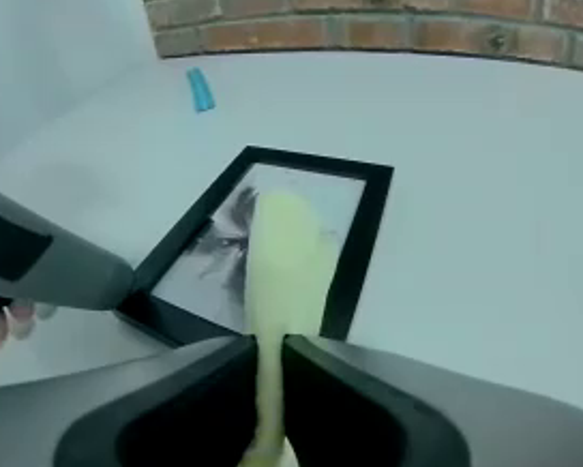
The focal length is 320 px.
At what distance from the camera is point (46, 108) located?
1.244 feet

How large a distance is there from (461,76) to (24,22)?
600 millimetres

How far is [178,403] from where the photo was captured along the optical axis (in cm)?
7.1

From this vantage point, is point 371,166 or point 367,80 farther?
point 367,80

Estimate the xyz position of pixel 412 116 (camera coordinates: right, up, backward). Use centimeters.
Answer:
(11.4, 10.6, -27.5)

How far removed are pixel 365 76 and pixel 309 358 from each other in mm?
361

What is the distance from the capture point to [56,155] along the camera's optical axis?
11.63 inches

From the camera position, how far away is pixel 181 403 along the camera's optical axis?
72 millimetres

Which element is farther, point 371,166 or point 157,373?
point 371,166

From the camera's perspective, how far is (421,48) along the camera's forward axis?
409 millimetres

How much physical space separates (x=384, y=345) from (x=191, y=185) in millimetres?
172

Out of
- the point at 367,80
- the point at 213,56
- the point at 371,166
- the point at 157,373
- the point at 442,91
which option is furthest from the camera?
the point at 213,56

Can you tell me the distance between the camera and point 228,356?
10.0 centimetres

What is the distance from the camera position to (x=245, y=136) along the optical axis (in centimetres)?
27.8

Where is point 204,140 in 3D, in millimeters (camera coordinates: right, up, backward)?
(-81, 85, -281)

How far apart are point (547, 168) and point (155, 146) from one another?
0.336 metres

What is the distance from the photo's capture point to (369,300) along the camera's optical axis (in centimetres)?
15.3

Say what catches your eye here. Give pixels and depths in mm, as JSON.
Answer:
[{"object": "cloth", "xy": [283, 258], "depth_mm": 134}]
